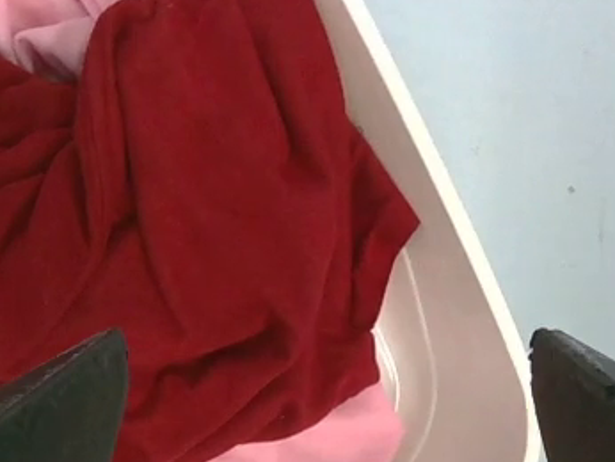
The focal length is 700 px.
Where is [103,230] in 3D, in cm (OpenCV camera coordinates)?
(-7.0, 0.0, 24.0)

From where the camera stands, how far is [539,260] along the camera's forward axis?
0.401 m

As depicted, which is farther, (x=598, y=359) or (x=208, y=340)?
(x=208, y=340)

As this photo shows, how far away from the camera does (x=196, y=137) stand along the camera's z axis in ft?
0.821

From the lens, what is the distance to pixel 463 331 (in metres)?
0.318

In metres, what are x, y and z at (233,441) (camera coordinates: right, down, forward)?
(-0.032, 0.090, 0.291)

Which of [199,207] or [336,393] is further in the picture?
[336,393]

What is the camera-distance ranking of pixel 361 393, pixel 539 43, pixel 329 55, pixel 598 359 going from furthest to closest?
1. pixel 539 43
2. pixel 361 393
3. pixel 329 55
4. pixel 598 359

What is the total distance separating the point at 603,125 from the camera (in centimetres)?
42.4

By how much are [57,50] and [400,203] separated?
151mm

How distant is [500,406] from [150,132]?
0.194 m

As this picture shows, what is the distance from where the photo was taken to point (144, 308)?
0.824ft

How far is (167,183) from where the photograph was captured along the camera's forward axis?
0.245 metres

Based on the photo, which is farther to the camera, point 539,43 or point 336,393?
point 539,43

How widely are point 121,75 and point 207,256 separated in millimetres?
69

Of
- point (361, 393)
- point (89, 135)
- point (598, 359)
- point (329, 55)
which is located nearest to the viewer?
point (598, 359)

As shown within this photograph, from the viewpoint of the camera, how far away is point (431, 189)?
0.946 feet

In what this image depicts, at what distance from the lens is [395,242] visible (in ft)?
1.007

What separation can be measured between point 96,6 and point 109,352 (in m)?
0.182

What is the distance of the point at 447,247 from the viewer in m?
0.299

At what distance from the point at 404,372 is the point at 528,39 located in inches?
8.24

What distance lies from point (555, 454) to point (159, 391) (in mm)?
179

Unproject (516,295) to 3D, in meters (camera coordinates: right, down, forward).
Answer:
(0.120, 0.037, 0.394)
